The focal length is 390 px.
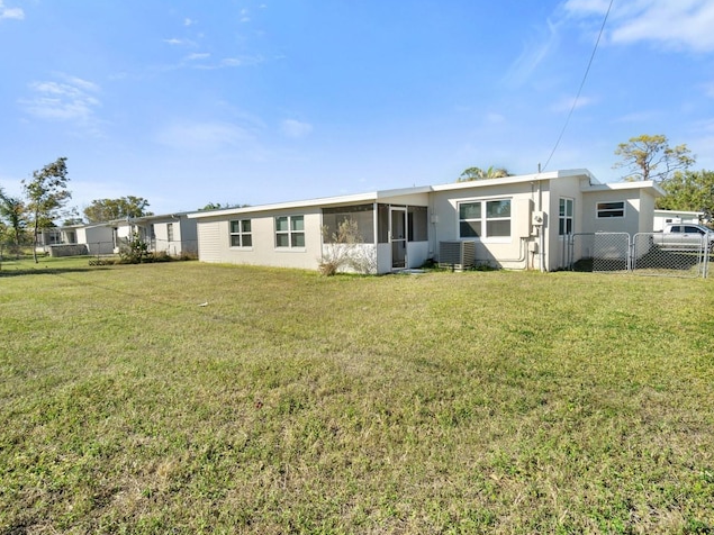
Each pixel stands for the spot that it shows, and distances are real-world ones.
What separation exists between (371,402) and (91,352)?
399 centimetres

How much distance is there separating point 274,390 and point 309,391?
35 cm

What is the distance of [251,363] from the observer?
15.1 feet

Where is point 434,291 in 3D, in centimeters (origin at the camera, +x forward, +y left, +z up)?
(868, -173, -54)

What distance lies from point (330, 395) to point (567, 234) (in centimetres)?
1219

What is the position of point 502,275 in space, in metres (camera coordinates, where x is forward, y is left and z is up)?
(10.69, -3.99, -0.23)

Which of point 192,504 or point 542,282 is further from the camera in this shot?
point 542,282

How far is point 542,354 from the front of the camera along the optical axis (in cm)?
468

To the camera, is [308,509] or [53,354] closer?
[308,509]

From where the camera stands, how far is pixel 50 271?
55.0 ft

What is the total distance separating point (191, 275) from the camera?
1396 centimetres

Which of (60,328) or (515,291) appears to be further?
(515,291)

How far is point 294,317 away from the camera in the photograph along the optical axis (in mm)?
6888

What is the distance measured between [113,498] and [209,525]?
2.37 feet

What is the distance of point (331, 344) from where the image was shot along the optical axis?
528 centimetres

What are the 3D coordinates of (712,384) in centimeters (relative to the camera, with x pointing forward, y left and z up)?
(373, -341, -113)

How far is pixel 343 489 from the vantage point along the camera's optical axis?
2.43 metres

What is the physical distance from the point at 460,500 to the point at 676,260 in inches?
658

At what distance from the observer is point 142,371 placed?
4429mm

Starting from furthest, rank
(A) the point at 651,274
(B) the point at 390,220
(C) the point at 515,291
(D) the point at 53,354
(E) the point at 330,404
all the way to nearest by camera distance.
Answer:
(B) the point at 390,220 → (A) the point at 651,274 → (C) the point at 515,291 → (D) the point at 53,354 → (E) the point at 330,404

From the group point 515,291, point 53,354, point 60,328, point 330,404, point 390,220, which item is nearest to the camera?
point 330,404

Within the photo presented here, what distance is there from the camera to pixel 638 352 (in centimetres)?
464

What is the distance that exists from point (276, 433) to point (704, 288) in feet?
30.1
